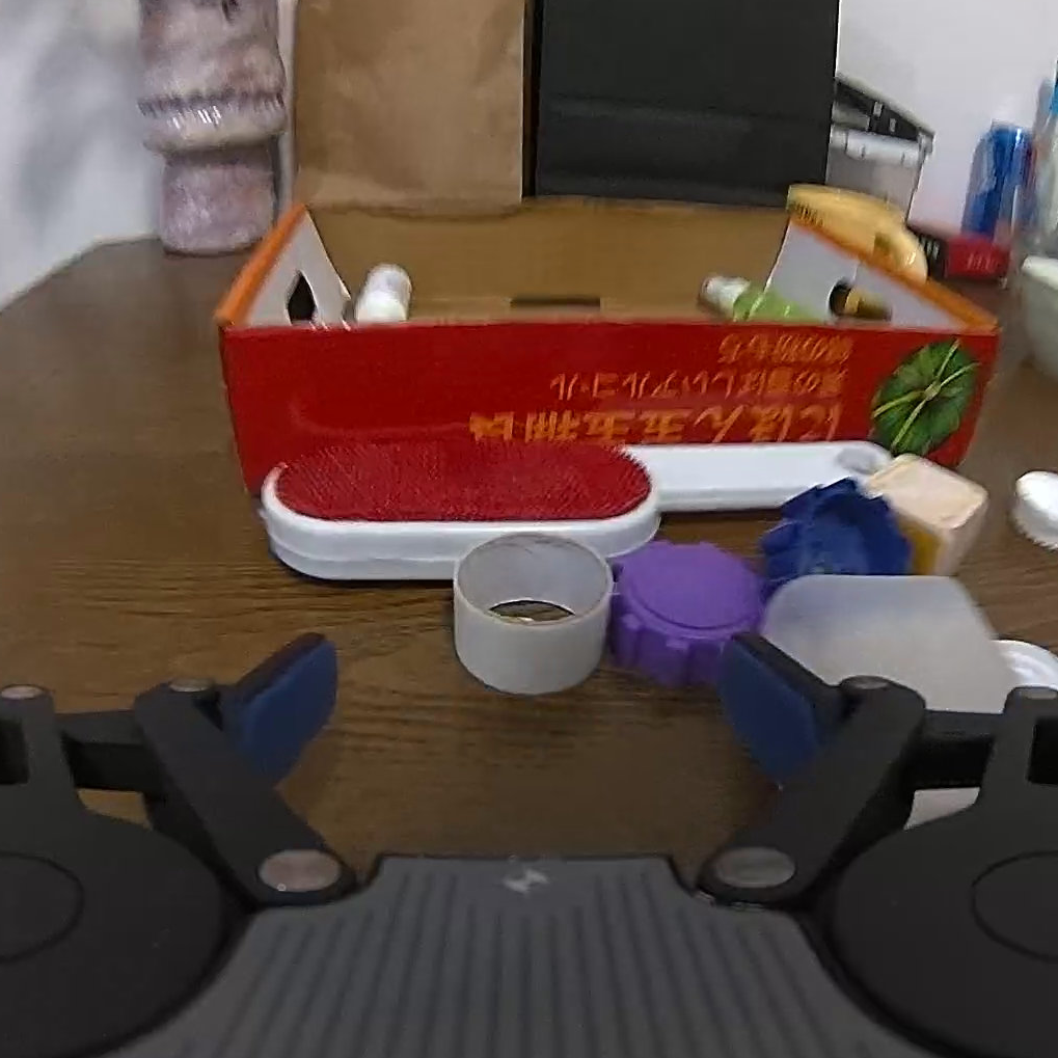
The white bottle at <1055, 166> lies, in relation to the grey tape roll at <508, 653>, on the right side of it in the image.
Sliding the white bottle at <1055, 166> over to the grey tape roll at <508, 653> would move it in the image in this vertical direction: down.
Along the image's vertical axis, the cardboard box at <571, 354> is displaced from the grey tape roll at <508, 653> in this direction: up.
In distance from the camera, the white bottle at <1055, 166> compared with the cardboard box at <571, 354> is farther.
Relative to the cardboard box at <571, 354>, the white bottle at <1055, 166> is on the right in the image.
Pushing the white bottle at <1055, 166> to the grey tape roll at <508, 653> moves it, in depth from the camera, closer
